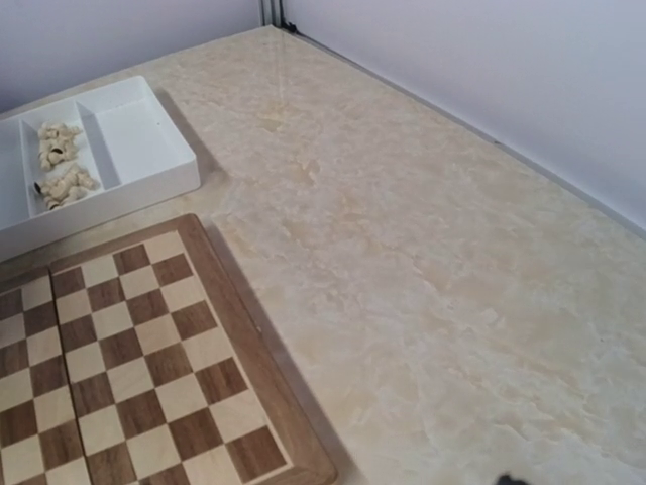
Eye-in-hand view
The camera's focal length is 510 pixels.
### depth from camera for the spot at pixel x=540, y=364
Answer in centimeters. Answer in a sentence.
The spot at pixel x=540, y=364 appears at a camera distance of 37.4 cm.

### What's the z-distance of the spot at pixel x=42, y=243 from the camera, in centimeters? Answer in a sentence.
Along the camera's viewing axis, the spot at pixel x=42, y=243 is 49.2 cm out.

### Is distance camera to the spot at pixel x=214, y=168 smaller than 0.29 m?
Nope

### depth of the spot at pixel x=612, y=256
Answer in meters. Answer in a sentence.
Measured from the camera, the spot at pixel x=612, y=256 is 0.454 m away.

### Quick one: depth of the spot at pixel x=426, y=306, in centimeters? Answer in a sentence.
The estimated depth of the spot at pixel x=426, y=306 from the camera is 42.2 cm.

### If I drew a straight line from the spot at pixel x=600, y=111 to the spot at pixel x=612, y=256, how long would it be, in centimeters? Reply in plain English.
Straight-line distance, the spot at pixel x=600, y=111 to the spot at pixel x=612, y=256: 15.5 cm.

